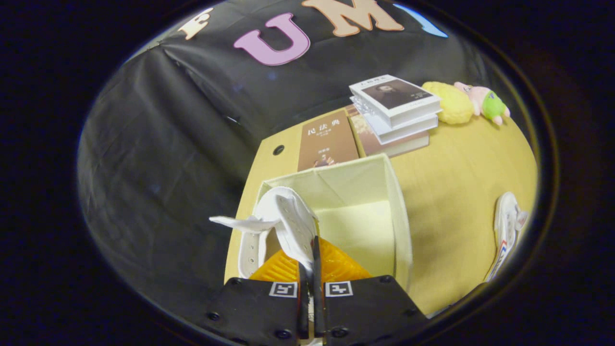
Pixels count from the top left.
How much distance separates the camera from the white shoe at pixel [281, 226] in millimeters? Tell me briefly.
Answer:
Around 117mm.
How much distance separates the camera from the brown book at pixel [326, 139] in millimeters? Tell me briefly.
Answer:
Maybe 443mm.
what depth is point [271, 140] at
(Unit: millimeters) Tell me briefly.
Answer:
It's about 727mm away.
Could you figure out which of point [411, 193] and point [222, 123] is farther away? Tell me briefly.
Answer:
Point [222, 123] sits farther back.
